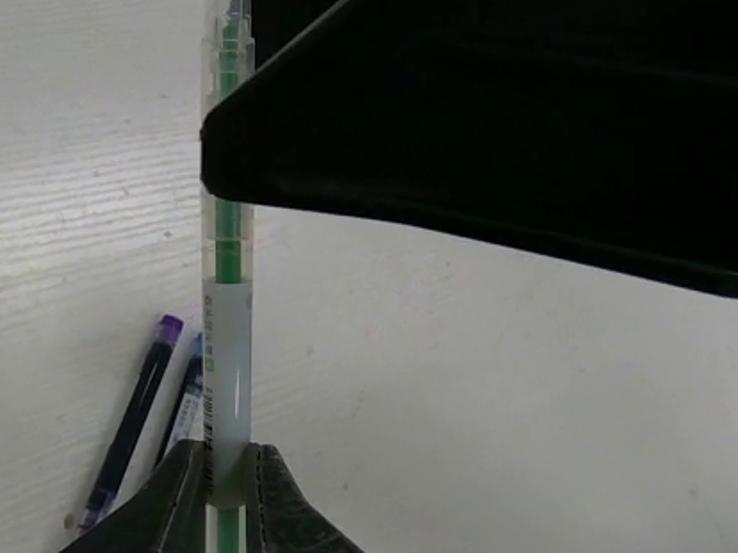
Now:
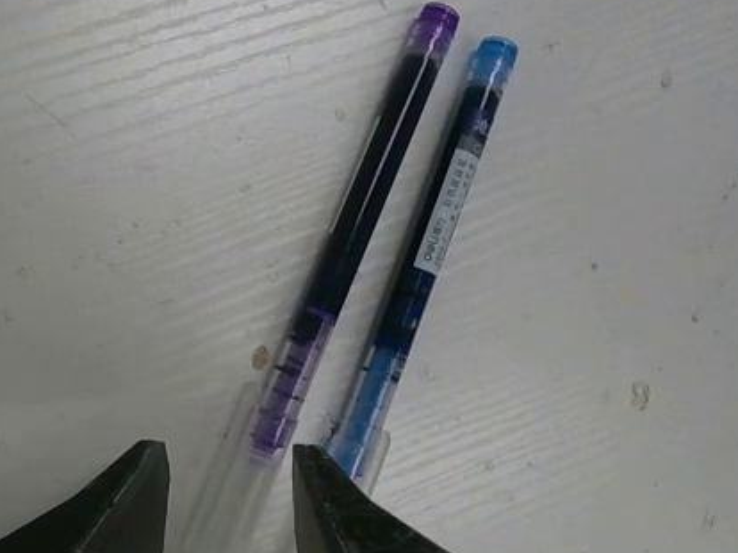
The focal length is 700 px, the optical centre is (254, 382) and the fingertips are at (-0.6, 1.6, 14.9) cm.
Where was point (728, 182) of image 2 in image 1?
[354, 406]
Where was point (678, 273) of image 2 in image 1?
[331, 460]
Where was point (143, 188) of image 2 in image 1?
out of view
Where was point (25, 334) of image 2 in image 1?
out of view
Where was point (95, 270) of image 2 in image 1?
out of view
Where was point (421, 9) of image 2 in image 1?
[162, 317]
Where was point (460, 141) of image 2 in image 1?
[187, 389]
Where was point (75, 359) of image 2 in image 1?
out of view
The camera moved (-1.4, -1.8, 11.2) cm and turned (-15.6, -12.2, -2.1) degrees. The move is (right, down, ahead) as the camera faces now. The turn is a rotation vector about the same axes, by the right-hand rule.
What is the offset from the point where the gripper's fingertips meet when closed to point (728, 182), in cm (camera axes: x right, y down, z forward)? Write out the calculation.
Same point in image 1: (354, 406)
Lens distortion: small
With the camera's turn undone = (354, 406) rotated by (15.6, 12.2, 2.1) degrees = (522, 214)
Disparity in x = 522 − 728 = -206 px
Pixels from centre = 522 − 254 = 268 px
Depth = (focal length × move right − pixels from centre × move ahead) ÷ disparity = (700 × (-1.4) − 268 × 11.2) ÷ (-206) = (-980 − 3001.6) ÷ (-206) = -3981.6 ÷ (-206) = 19.3 cm
Right of the camera ≈ 13.3 cm
Down from the camera ≈ -5.6 cm
Offset = (right, down, depth) − fingertips = (13.3, -5.6, 19.3) − (-0.6, 1.6, 14.9) = (13.9, -7.2, 4.4) cm
Between the fingers? no
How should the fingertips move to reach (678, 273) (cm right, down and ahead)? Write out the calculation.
Same point in image 1: (331, 460)
Lens distortion: small
With the camera's turn undone = (331, 460) rotated by (15.6, 12.2, 2.1) degrees = (490, 272)
Disparity in x = 490 − 678 = -188 px
Pixels from centre = 490 − 254 = 236 px
Depth = (focal length × move right − pixels from centre × move ahead) ÷ disparity = (700 × (-1.4) − 236 × 11.2) ÷ (-188) = (-980 − 2643.2) ÷ (-188) = -3623.2 ÷ (-188) = 19.3 cm
Right of the camera = (x − centre x) × depth ÷ focal length = (678 − 254) × 19.3 ÷ 700 = 11.7 cm
Down from the camera = (y − centre y) × depth ÷ focal length = (273 − 382) × 19.3 ÷ 700 = -3.0 cm
Offset = (right, down, depth) − fingertips = (11.7, -3.0, 19.3) − (-0.6, 1.6, 14.9) = (12.3, -4.6, 4.4) cm
Between the fingers? no
